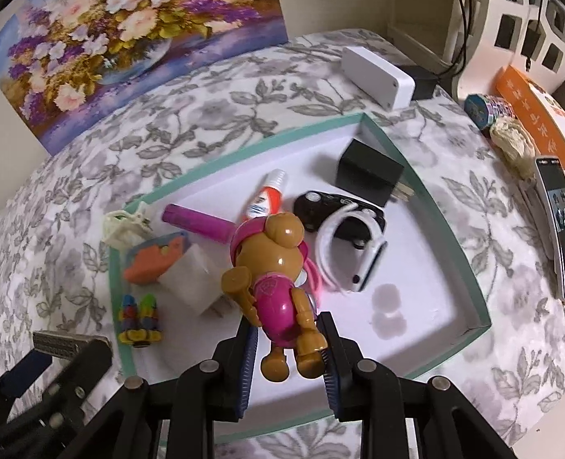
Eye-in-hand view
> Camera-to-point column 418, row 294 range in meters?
0.177 m
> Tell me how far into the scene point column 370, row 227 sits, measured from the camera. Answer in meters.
0.154 m
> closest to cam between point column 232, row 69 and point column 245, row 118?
point column 245, row 118
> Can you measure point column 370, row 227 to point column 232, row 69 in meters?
0.366 m
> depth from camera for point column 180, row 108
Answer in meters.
0.328 m
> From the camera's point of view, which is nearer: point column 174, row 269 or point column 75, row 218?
point column 174, row 269
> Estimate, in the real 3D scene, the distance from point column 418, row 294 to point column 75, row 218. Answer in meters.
0.438 m
